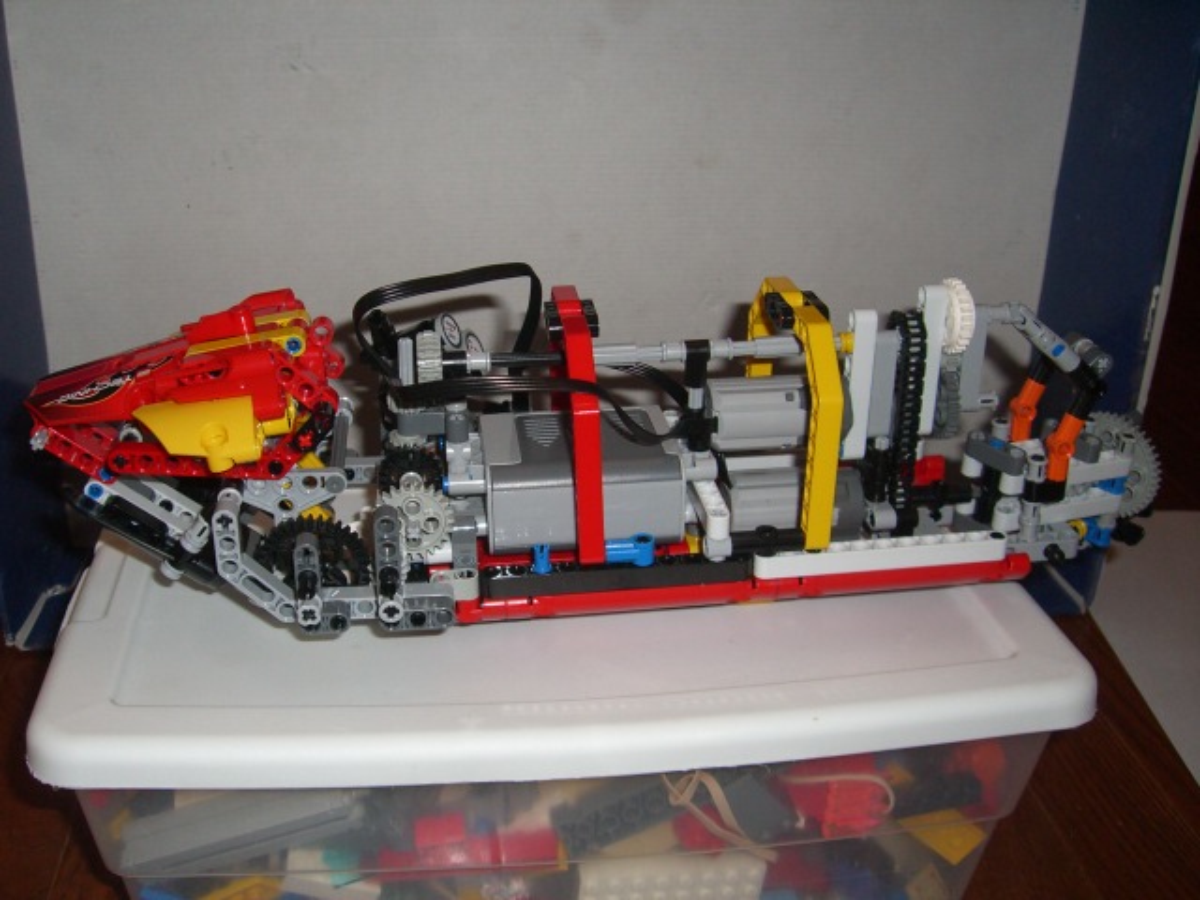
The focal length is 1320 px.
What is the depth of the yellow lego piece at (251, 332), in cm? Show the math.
Opposite edges: (183, 329), (309, 329)
Actual size ≈ 3.9 cm
Apparent size = 309 - 183 = 126 px
Distance from the camera = focal length · actual size / apparent size = 1320 · 3.9 / 126 = 40.9 cm
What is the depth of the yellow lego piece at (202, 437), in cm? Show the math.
Opposite edges: (148, 430), (291, 420)
Actual size ≈ 4.4 cm
Apparent size = √((291 - 148)² + (430 - 420)²) = 143 px
Distance from the camera = focal length · actual size / apparent size = 1320 · 4.4 / 143 = 40.6 cm
